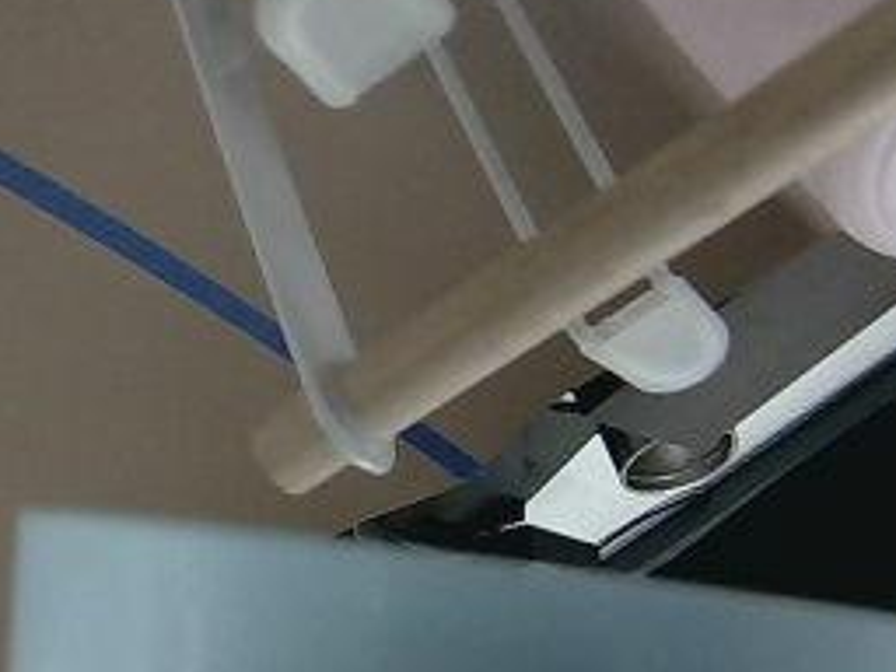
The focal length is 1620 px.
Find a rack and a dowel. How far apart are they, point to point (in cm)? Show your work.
Rack: pixel (351, 26), depth ≈ 20.4 cm
Dowel: pixel (785, 134), depth ≈ 21.5 cm
Difference in the image plane ≈ 6.0 cm
Depth difference = 21.5 − 20.4 = 1.1 cm
Total distance = √(difference in the image plane² + depth difference²) = √(6.0² + 1.1²) = 6.1 cm
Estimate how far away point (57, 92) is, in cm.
41.6
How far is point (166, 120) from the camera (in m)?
0.43
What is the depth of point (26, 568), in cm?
13.3
